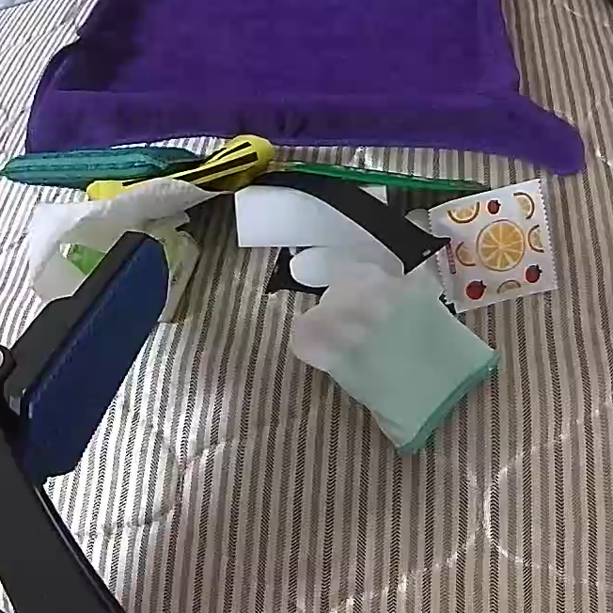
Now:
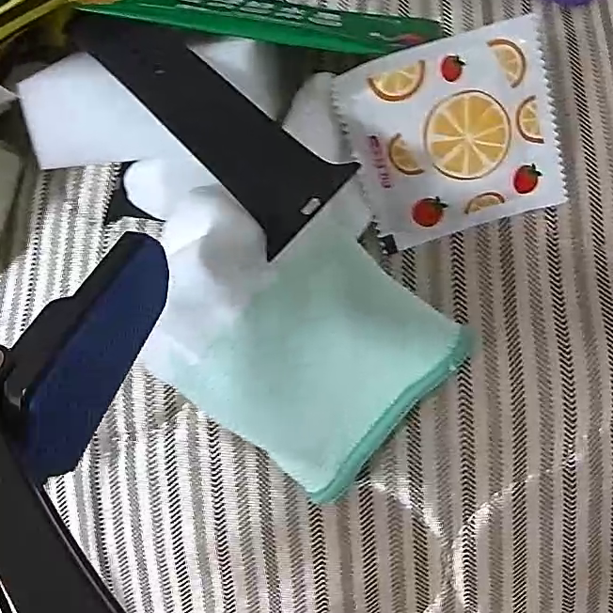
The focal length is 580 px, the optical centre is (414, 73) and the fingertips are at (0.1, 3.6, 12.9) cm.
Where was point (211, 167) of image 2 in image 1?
[374, 243]
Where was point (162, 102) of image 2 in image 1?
[341, 205]
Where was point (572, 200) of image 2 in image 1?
[560, 288]
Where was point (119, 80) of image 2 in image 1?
[310, 194]
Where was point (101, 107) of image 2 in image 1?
[294, 210]
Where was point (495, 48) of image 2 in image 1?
[517, 197]
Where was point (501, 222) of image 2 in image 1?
[517, 300]
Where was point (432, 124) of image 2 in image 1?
[481, 238]
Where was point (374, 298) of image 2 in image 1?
[445, 328]
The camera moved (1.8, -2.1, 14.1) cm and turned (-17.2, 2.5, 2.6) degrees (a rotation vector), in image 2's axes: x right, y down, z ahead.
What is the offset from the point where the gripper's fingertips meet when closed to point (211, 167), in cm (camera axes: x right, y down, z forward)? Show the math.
In image 1: (374, 243)
Lens distortion: small
Corrected for the turn = (374, 243) rotated by (17.2, -2.5, -2.6) degrees = (354, 67)
Parallax in x = 354 - 211 = 143 px
Pixels from centre = 354 - 414 = -60 px
Depth = (focal length * move right - pixels from centre * move ahead) / parallax = (580 * 1.8 - (-60) * 14.1) / 143 = (1044 - (-846)) / 143 = 1890 / 143 = 13.2 cm
Right of the camera: about -4.9 cm
Down from the camera: about 2.3 cm
From the fingertips = (right, down, depth) - fingertips = (-4.9, 2.3, 13.2) - (0.1, 3.6, 12.9) = (-5.0, -1.3, 0.3) cm
Is that point where the fingertips would close? no
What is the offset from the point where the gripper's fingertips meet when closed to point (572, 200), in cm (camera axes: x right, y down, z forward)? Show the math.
In image 1: (560, 288)
Lens distortion: too large to triangulate
Estimated depth: about 18.8 cm
Right of the camera: about 5.3 cm
Down from the camera: about 4.3 cm
From the fingertips = (right, down, depth) - fingertips = (5.3, 4.3, 18.8) - (0.1, 3.6, 12.9) = (5.2, 0.7, 5.9) cm
Is that point where the fingertips would close? no
